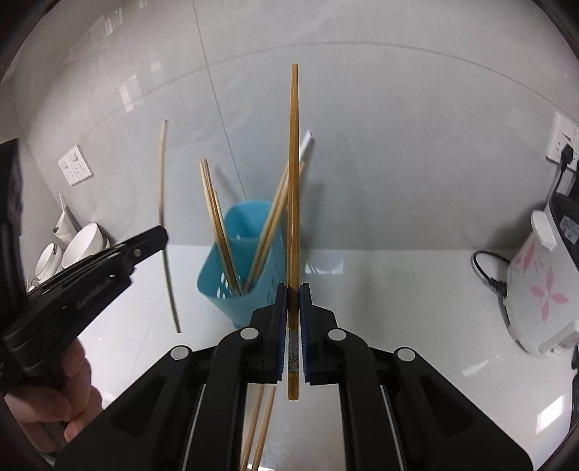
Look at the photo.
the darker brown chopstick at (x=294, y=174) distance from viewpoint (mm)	133
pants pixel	Not in frame
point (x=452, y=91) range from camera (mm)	171
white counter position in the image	(x=398, y=290)
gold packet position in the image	Not in frame
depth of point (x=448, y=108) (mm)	188
